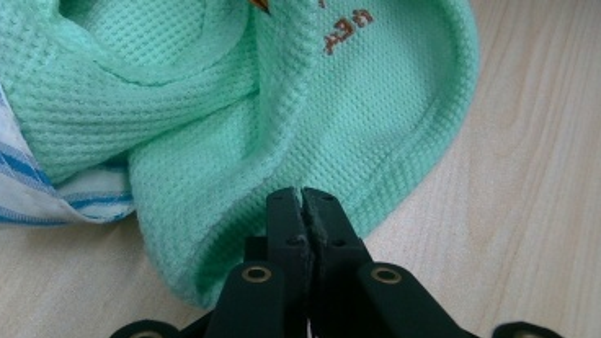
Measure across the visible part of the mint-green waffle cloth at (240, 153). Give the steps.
Physical span: about 12.6 cm
Edge pixels: (35, 153), (441, 153)
Span in pixels = 441 - 35 = 406 px
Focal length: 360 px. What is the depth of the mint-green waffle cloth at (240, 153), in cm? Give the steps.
Depth = focal length * physical span / span in pixels = 360 * 12.6 / 406 = 11.2 cm
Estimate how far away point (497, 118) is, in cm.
14.3
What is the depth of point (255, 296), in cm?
6.1
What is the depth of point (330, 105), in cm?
13.0
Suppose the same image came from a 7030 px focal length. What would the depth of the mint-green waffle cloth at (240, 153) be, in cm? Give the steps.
Depth = focal length * physical span / span in pixels = 7030 * 12.6 / 406 = 218.2 cm
